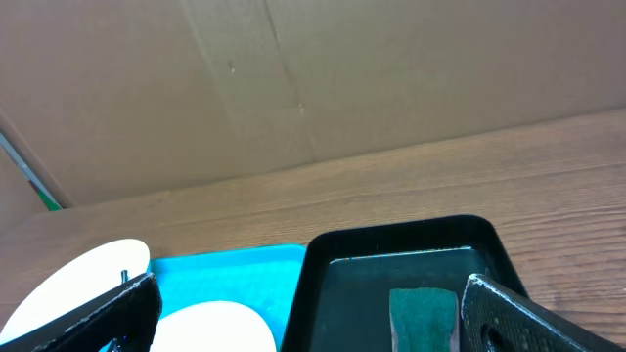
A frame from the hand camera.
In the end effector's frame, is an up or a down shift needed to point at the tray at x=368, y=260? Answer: down
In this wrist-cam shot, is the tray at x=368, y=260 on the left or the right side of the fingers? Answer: right
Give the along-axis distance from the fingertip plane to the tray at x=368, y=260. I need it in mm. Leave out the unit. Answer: 214
